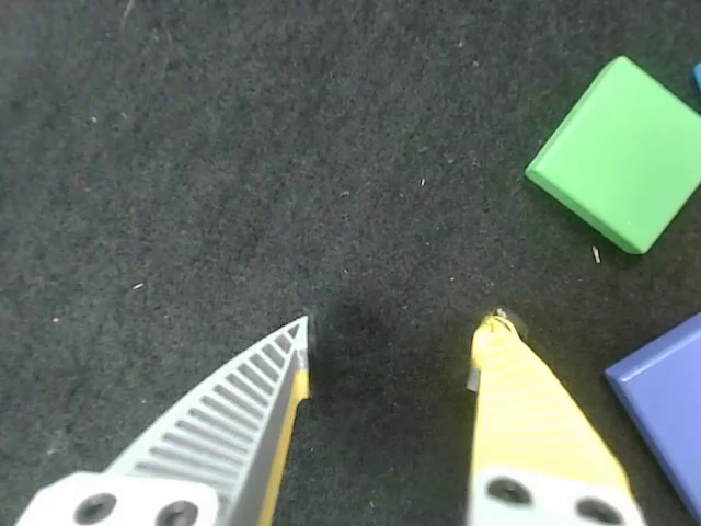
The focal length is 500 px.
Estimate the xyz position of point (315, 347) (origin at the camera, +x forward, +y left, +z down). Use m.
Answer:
(0.132, 0.006, 0.024)

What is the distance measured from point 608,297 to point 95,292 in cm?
13.4

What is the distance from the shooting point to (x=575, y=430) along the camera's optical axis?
0.09 metres

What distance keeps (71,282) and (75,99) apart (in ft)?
0.16

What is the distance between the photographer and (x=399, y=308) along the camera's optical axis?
0.13m

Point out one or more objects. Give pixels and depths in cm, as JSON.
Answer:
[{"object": "worktop", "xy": [164, 164], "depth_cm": 13.1}, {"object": "black cloth", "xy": [219, 130], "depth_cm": 13.0}]

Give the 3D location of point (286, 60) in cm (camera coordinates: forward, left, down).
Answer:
(12.9, 1.3, -5.1)

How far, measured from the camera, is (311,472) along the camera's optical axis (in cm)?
13.4

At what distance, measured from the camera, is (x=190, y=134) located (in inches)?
5.13

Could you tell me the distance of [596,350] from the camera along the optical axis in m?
0.13

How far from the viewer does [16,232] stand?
0.13 metres

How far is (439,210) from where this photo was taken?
13.0cm

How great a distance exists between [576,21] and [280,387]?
0.381ft

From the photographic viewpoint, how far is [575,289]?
5.12 inches

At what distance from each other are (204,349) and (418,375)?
57 millimetres
